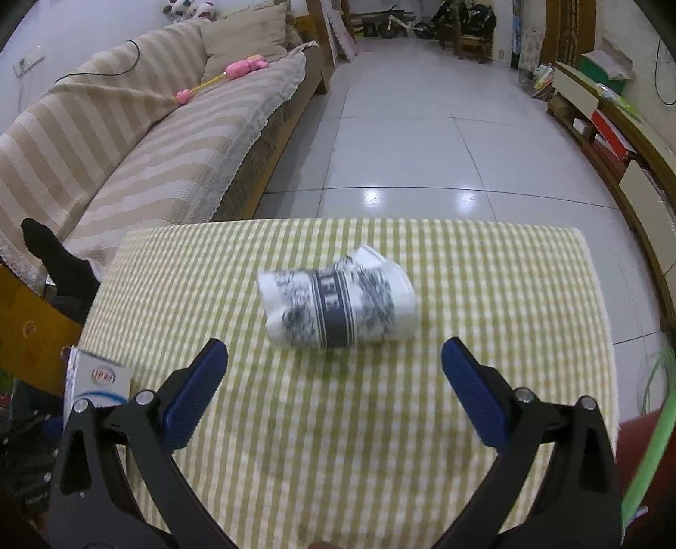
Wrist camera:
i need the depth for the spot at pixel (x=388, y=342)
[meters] 0.165 meters
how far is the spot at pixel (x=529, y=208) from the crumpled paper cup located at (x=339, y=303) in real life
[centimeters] 94.6 centimeters
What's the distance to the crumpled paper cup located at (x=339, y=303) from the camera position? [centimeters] 13.8 centimeters
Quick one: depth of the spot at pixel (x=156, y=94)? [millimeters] 723 millimeters
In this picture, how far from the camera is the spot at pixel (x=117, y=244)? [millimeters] 372 millimeters
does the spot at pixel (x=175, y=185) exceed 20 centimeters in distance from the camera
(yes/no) yes
